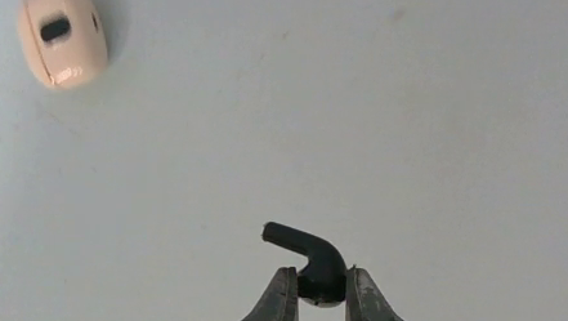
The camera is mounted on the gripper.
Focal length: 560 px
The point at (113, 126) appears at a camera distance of 319mm.
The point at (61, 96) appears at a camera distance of 330mm.
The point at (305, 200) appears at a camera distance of 284mm.
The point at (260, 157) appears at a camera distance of 291mm.
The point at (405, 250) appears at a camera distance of 268mm.
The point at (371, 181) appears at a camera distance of 272mm.
